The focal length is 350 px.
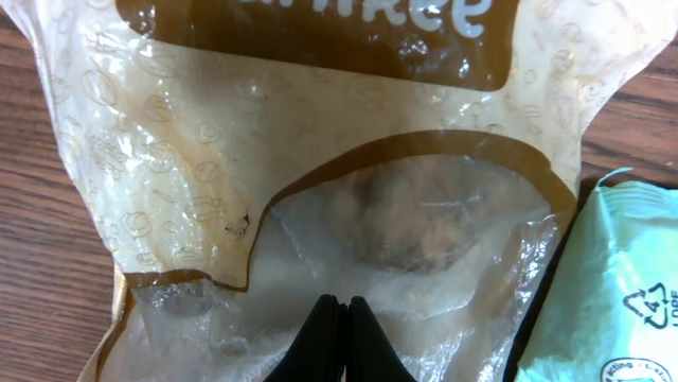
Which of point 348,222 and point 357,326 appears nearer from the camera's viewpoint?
point 357,326

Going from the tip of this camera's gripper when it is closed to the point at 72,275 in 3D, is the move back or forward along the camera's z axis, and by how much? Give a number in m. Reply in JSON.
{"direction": "forward", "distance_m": 0.022}

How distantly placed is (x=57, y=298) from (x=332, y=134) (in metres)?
0.114

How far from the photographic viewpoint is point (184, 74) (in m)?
0.095

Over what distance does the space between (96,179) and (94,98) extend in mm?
24

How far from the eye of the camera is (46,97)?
0.100m

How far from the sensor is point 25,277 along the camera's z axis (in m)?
0.119

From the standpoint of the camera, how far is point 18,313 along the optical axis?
0.404ft

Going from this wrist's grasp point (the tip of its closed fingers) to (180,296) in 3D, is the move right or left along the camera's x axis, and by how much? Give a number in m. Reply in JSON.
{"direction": "left", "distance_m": 0.052}

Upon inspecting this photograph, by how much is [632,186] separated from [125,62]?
13.8cm

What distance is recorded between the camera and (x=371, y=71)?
0.297 ft

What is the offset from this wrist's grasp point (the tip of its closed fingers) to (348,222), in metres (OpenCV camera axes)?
(0.003, -0.025, 0.006)

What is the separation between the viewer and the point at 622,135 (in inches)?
3.56

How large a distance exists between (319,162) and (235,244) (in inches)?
1.47

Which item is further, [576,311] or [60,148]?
[60,148]

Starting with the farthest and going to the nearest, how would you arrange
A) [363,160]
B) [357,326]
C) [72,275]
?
1. [72,275]
2. [363,160]
3. [357,326]

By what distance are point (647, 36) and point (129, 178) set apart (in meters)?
0.144

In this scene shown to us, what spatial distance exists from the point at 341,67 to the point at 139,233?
8.0cm

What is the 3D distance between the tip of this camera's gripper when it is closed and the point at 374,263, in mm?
18

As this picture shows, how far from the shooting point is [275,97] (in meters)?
0.095

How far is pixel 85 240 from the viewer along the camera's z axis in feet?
0.370

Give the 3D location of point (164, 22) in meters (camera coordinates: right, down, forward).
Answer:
(-0.047, -0.045, 0.091)

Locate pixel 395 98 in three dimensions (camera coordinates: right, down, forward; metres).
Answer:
(0.015, -0.025, 0.091)

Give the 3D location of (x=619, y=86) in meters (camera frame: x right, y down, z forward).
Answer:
(0.072, -0.027, 0.087)

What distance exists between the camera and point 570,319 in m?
0.081

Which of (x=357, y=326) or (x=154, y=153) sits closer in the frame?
(x=357, y=326)

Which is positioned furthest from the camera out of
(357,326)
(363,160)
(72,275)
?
(72,275)
